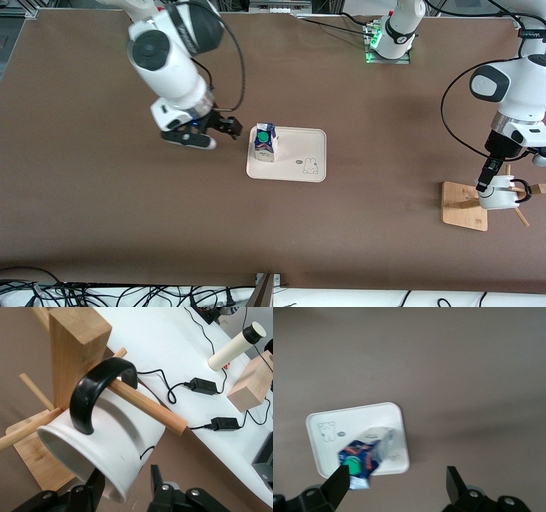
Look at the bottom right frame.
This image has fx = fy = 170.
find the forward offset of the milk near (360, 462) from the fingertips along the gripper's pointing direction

I'd say 5.3 in.

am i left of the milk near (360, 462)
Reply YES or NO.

NO

